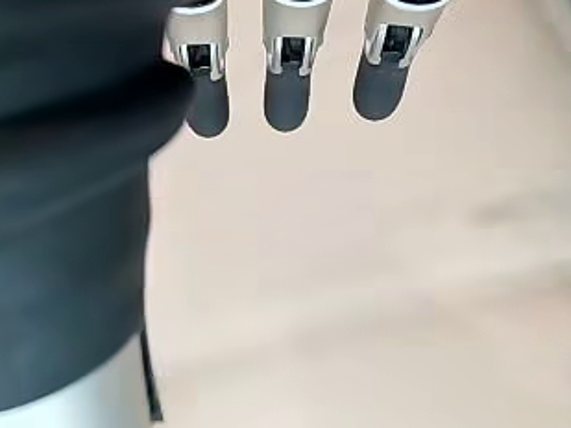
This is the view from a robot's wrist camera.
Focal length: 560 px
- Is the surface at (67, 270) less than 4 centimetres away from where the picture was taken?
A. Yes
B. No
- B
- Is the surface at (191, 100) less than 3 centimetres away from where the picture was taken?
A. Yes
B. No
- B
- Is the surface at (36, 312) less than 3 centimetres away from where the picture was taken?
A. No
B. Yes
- A
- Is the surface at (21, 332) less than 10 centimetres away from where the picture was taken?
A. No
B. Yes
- B
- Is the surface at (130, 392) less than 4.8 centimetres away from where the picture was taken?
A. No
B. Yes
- A
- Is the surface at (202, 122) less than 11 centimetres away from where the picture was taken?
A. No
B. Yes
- A
